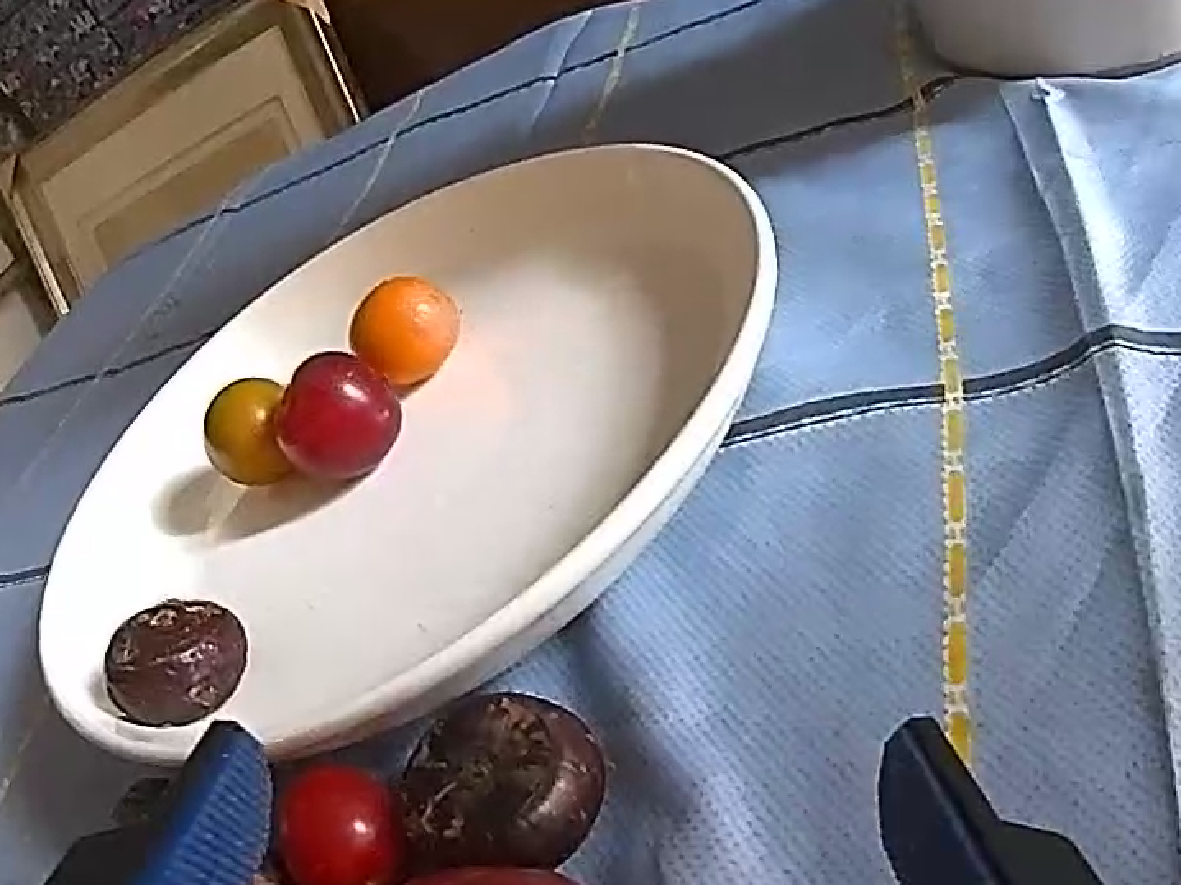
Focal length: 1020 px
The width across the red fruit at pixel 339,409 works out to 3.8 centimeters.
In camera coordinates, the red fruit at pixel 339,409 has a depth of 30.2 centimeters.
